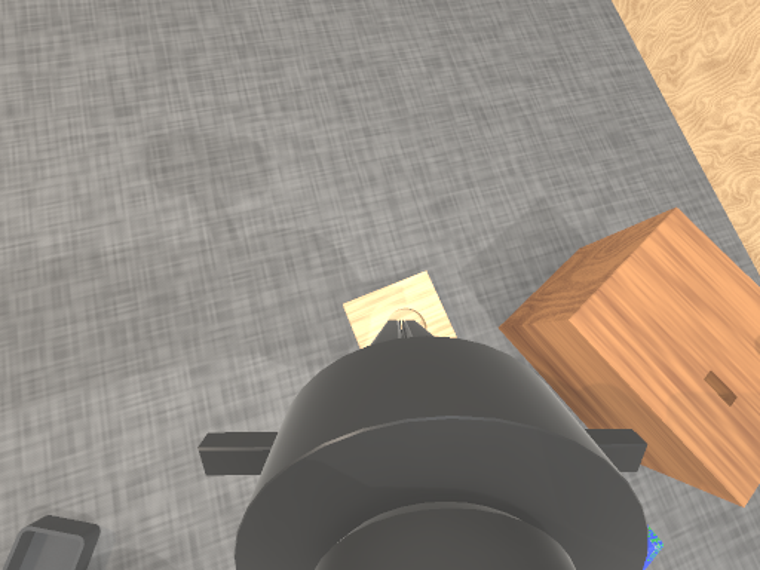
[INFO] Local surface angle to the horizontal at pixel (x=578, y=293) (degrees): 90
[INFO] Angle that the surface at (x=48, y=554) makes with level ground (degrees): 0
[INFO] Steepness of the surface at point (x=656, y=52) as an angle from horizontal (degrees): 90
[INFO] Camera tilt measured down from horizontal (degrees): 77
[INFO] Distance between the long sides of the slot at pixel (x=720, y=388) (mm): 7
